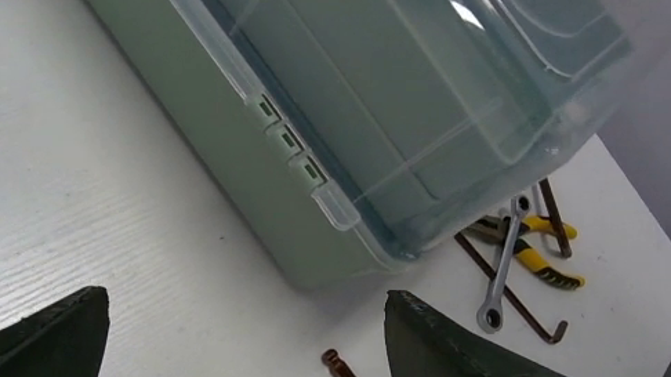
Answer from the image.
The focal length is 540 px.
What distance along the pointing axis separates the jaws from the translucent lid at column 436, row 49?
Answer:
12.2 centimeters.
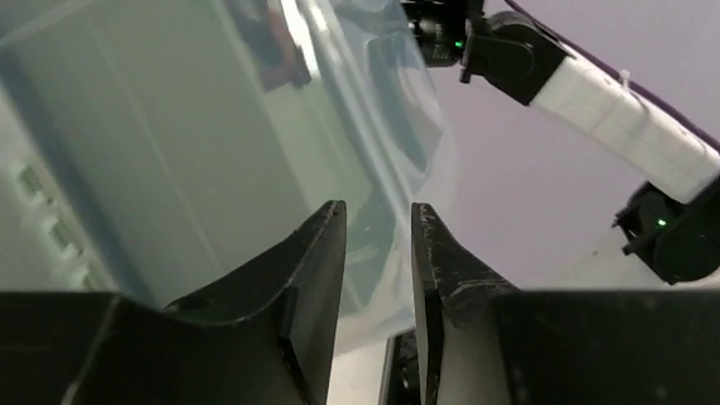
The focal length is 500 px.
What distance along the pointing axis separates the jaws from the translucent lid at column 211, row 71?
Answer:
5.9 centimeters.
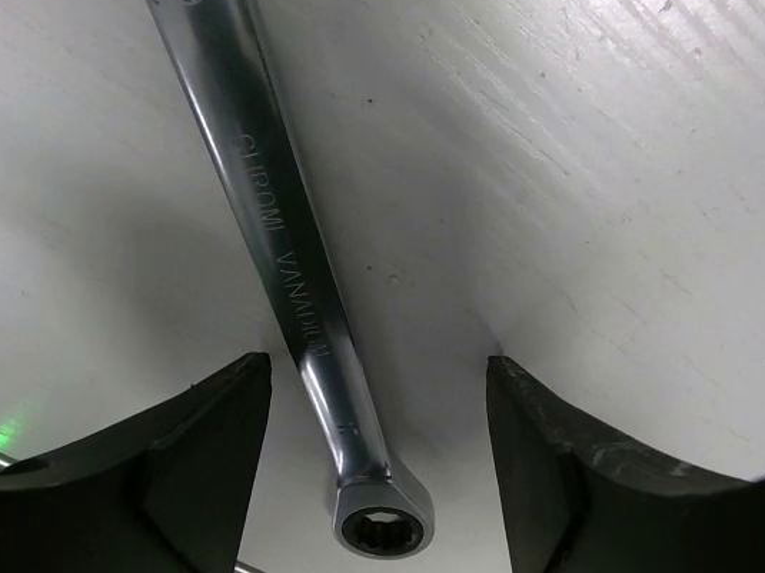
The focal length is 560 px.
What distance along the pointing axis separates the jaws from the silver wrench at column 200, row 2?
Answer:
2.2 centimeters.
